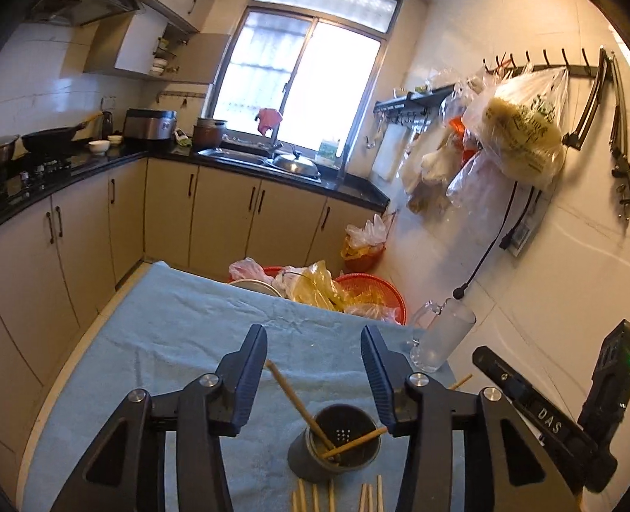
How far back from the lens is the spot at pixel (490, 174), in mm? 541 mm.
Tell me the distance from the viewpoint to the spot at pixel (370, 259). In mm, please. 1280 mm.
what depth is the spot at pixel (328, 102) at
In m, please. 1.654 m.
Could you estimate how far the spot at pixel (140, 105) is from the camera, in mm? 1392 mm.
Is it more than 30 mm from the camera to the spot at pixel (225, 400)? Yes.
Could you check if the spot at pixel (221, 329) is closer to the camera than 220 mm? No.
